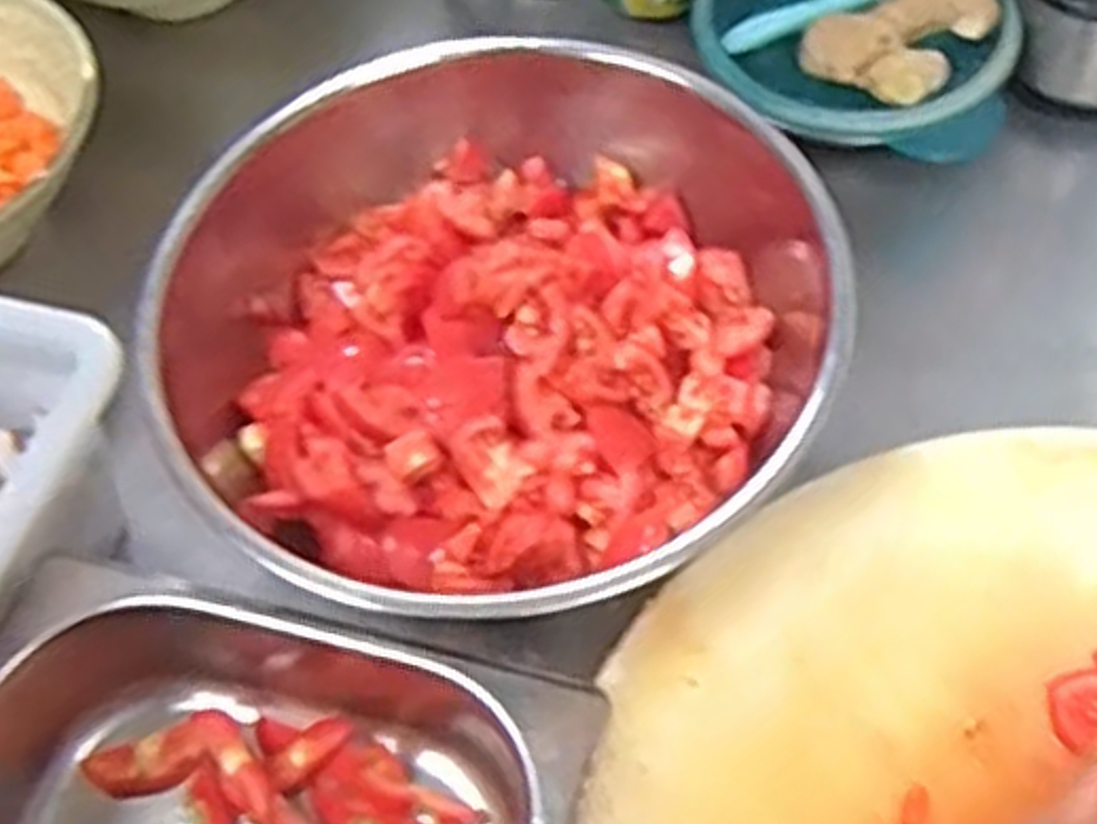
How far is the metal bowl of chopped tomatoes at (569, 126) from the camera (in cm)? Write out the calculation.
Edges: (134, 329), (854, 329)
Real size ≈ 35.1 cm
Size in pixels = 854 - 134 = 720 px
Focal length ≈ 1380 px
Depth = focal length · real size / size in pixels = 1380 · 35.1 / 720 = 67.3 cm
